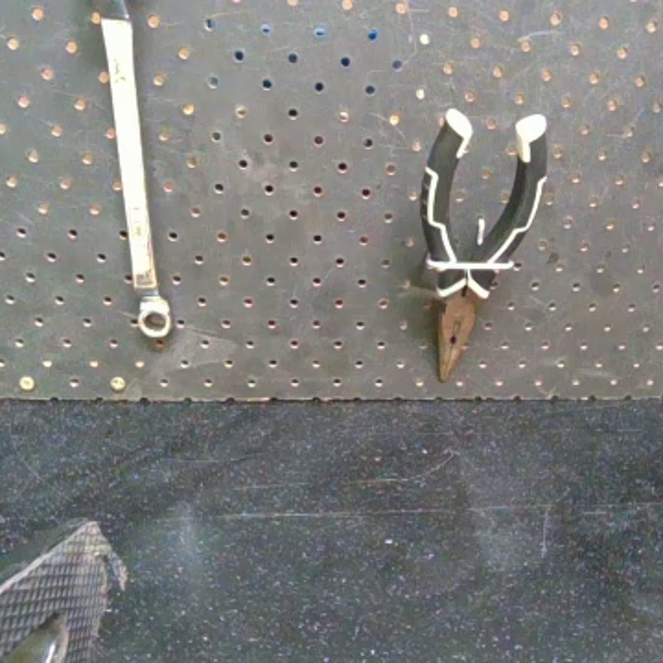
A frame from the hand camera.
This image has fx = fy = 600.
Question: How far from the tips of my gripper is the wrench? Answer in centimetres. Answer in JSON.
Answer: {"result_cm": 26.6}

